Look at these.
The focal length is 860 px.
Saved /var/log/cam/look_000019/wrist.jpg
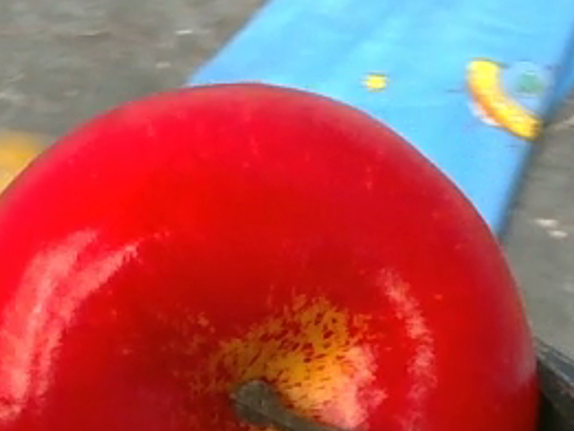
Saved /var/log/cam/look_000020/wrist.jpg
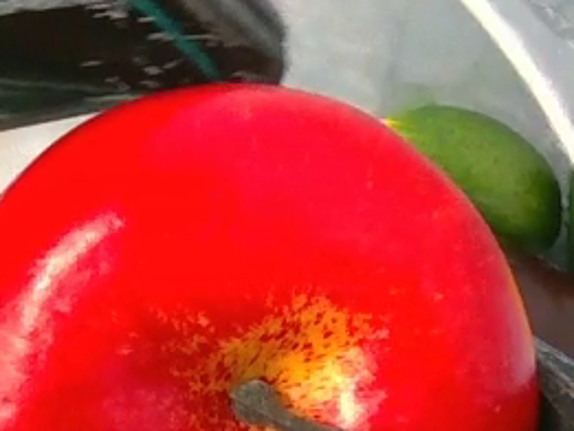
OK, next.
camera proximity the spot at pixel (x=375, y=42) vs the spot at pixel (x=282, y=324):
the spot at pixel (x=282, y=324)
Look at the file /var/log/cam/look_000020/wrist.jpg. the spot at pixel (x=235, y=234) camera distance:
94 mm
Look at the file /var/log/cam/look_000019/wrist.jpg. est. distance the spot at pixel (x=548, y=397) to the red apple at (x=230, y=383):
44 mm
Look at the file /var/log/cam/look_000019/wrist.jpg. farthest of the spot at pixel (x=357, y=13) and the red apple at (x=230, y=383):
the spot at pixel (x=357, y=13)
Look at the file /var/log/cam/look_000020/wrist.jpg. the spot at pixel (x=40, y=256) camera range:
92 mm
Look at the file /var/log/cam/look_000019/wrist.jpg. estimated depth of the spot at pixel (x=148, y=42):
513 mm
